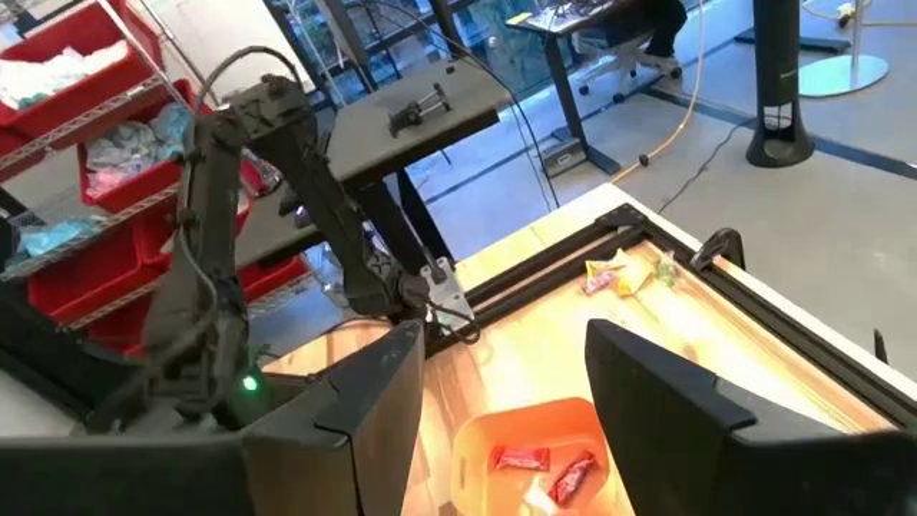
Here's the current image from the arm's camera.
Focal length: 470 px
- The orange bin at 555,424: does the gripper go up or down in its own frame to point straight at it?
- Move down.
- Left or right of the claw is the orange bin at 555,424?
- Hmm, right.
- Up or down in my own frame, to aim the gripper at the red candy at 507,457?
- It's down.
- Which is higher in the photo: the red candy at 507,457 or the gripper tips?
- The gripper tips are higher in the photo.
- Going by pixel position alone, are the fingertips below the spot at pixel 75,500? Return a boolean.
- False.
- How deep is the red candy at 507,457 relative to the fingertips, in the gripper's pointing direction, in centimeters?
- About 29.8 centimeters, forward only.
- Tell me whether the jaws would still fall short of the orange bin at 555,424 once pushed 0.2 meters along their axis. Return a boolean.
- True
